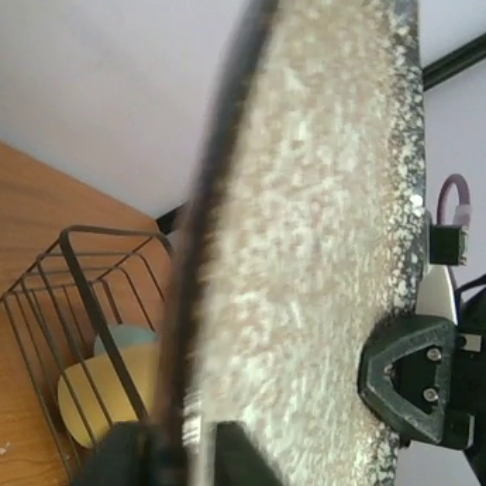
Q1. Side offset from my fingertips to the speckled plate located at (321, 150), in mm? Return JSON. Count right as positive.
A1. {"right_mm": 45}

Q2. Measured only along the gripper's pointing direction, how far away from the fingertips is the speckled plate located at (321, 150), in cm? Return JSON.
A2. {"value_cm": 9.4}

